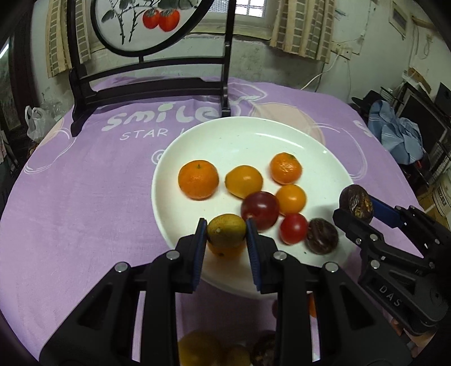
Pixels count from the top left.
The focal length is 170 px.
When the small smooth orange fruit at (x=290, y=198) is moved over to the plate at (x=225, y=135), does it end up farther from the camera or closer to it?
farther
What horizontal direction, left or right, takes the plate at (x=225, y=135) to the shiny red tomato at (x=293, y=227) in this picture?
right
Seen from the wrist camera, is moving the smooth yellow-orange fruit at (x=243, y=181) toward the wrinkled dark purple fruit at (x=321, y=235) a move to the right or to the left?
right
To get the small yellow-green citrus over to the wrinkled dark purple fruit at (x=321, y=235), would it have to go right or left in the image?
right
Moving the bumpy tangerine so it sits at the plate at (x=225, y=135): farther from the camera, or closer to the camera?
farther
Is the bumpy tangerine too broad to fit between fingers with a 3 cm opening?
Yes
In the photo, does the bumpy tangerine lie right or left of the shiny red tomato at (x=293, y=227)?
left
